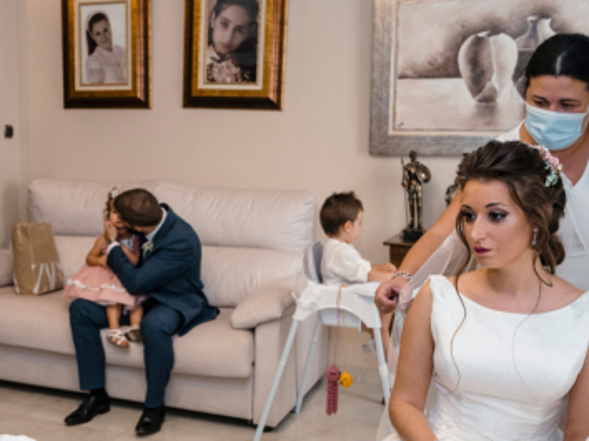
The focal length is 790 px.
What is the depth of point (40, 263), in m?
4.102
